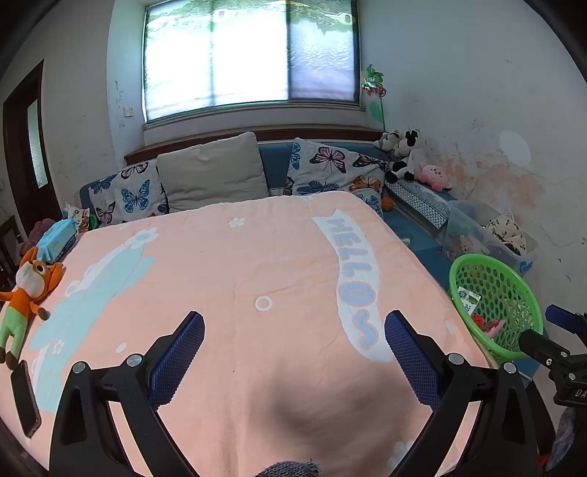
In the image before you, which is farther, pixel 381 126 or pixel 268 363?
pixel 381 126

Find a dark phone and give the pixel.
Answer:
(26, 398)

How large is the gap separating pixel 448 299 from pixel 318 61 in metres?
2.156

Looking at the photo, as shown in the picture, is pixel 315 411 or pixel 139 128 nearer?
pixel 315 411

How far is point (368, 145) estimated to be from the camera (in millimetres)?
1327

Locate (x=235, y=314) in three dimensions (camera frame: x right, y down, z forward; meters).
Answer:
(-0.081, 0.091, 0.304)

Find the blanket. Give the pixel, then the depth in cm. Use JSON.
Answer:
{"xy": [239, 275], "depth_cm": 37.2}

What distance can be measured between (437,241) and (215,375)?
112.4 centimetres

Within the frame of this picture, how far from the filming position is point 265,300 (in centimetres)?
32.5

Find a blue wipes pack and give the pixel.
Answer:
[57, 237]

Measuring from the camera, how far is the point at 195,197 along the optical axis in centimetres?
113.5

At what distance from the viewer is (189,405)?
0.616 feet

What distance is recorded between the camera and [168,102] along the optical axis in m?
1.482

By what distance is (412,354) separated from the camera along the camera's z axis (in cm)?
7.8

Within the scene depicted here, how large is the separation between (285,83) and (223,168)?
48.11 inches

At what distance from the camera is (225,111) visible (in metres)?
1.596

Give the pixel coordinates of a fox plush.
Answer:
(26, 294)

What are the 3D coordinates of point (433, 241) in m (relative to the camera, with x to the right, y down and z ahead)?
(0.706, -0.041, 0.979)

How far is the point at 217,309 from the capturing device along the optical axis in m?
0.311

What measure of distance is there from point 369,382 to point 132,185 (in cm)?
140.3

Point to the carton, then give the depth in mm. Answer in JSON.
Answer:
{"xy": [468, 299], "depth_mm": 379}

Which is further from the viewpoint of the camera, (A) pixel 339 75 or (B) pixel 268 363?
(A) pixel 339 75
